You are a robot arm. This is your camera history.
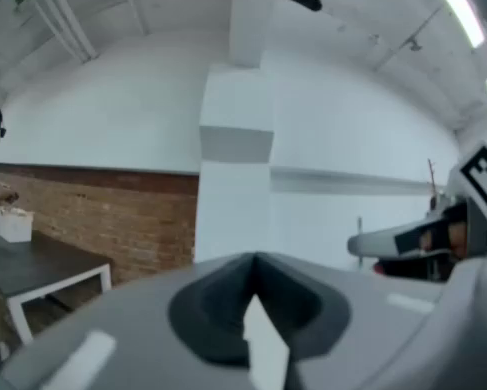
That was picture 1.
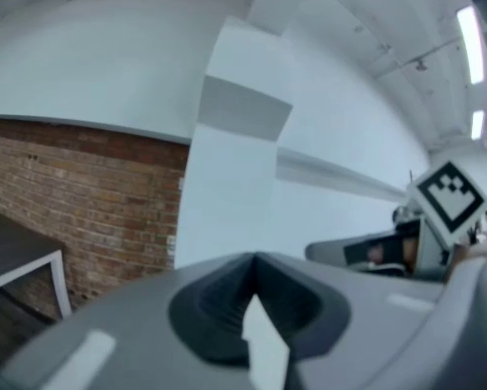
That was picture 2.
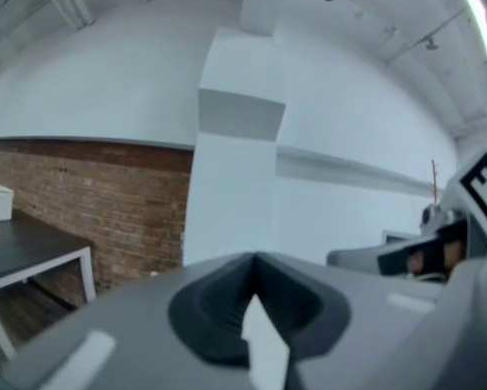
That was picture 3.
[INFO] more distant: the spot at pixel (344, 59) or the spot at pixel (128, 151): the spot at pixel (344, 59)
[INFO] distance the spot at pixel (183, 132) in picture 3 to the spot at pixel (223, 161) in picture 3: 28.4 centimeters
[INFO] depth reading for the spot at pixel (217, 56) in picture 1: 103.6 centimeters
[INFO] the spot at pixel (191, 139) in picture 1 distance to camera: 92.2 centimeters
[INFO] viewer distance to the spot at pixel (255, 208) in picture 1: 84.8 centimeters
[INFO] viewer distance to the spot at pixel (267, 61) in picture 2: 54.9 centimeters
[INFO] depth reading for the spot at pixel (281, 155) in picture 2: 88.2 centimeters
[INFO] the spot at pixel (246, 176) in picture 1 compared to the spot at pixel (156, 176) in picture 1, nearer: the spot at pixel (246, 176) in picture 1
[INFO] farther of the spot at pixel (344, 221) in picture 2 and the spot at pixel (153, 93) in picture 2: the spot at pixel (344, 221) in picture 2
